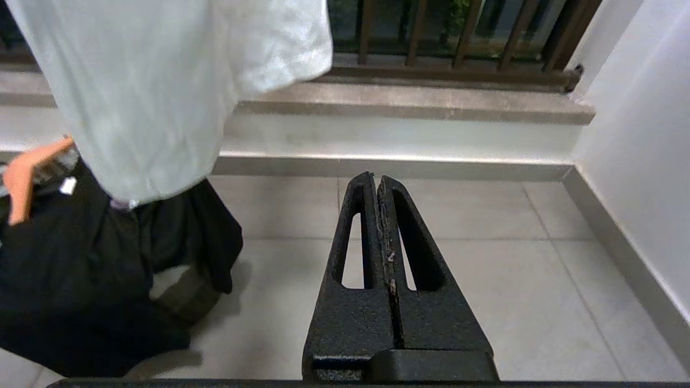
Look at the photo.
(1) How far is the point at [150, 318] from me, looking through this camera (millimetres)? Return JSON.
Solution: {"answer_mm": 529}
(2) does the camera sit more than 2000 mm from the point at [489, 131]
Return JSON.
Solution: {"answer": false}
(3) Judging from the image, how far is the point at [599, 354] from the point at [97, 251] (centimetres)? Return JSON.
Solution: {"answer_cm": 100.8}
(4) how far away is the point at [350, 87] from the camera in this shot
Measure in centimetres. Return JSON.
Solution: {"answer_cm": 93.5}
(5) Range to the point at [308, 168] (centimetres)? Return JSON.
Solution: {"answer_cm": 107.0}
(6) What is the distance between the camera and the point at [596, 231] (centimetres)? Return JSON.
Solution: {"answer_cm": 99.5}
